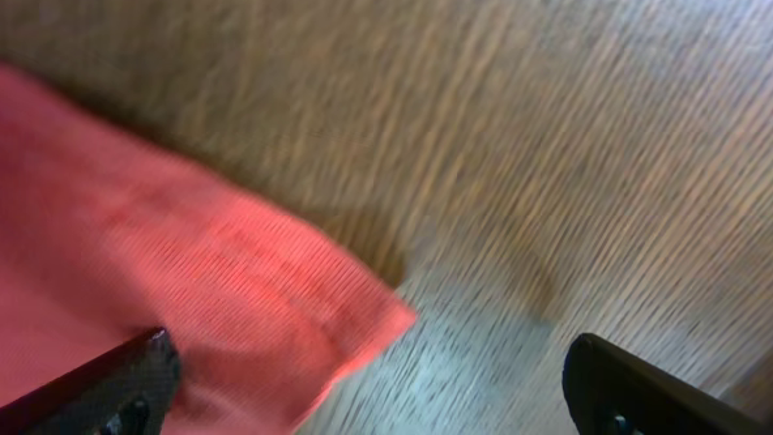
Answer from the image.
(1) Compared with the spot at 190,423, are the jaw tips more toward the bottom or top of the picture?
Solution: Top.
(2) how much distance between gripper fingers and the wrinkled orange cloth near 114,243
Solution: 5.7cm.
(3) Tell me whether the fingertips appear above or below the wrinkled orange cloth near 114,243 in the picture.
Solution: Below.
